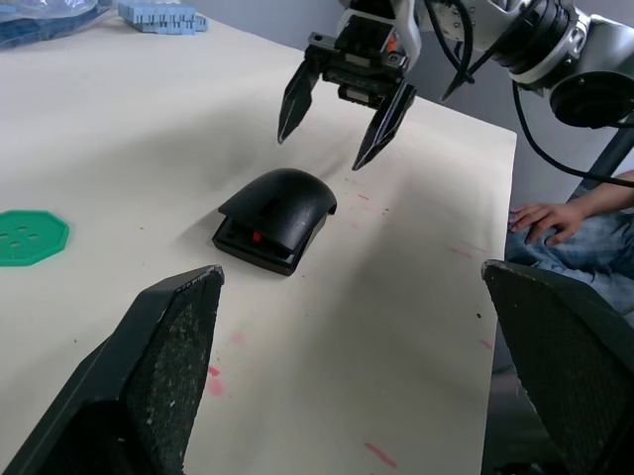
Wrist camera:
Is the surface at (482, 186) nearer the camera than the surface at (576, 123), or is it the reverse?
The surface at (576, 123) is closer to the camera.

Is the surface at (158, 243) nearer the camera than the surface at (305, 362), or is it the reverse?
The surface at (305, 362) is closer to the camera.

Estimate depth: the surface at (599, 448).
Around 62 millimeters.

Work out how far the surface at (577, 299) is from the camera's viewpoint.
Somewhere near 72 millimeters.

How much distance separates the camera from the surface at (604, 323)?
Somewhere near 66 millimeters.

